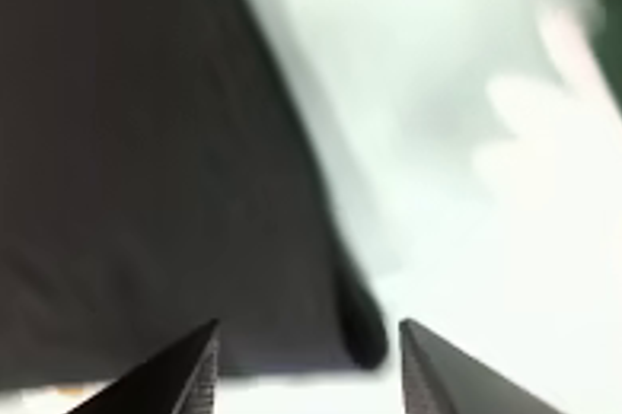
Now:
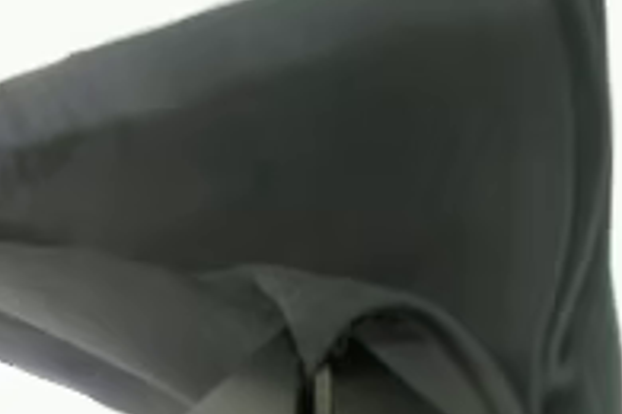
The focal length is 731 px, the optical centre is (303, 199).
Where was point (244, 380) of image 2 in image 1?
on the gripper
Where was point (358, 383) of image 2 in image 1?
on the gripper
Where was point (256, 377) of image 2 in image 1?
on the gripper
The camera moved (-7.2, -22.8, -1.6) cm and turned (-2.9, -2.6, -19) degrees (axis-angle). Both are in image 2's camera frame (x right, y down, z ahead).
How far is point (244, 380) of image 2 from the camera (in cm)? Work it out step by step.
Same point in image 1: it moves with the camera, so can't triangulate
Estimated depth ≈ 14.9 cm
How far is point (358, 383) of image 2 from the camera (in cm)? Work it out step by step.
Same point in image 1: it moves with the camera, so can't triangulate
Estimated depth ≈ 14.9 cm
